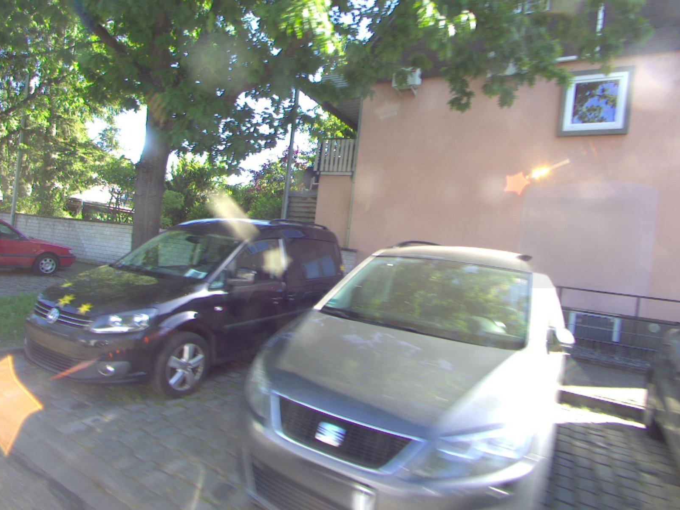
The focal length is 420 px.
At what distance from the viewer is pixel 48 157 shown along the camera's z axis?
16339 mm

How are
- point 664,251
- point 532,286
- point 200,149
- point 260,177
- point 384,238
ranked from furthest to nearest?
point 260,177
point 384,238
point 664,251
point 200,149
point 532,286

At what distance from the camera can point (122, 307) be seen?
3598 mm

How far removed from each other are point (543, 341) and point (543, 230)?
854cm

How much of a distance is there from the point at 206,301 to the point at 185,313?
0.25 metres

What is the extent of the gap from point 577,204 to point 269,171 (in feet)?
56.5

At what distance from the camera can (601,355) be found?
8.54m

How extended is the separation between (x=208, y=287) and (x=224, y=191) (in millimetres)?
25647

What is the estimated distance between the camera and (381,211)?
12193 mm

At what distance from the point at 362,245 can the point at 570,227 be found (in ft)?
17.4

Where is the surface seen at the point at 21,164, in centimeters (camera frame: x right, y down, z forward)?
(-1471, -400, 1889)

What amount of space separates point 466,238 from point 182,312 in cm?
866

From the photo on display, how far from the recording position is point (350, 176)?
511 inches

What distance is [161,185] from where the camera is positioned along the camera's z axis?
25.8 feet

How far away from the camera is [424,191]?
11625 millimetres

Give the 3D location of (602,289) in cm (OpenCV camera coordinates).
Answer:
(592, 75, 968)

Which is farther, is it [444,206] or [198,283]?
[444,206]

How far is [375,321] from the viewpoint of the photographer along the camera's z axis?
3078mm

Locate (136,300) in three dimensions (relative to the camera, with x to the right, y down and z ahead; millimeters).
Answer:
(-1876, 401, 3786)

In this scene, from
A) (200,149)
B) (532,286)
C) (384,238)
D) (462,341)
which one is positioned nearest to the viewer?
(462,341)

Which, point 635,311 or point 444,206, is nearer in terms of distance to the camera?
point 635,311

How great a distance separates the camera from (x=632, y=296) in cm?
845

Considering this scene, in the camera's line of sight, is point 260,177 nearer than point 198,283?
No
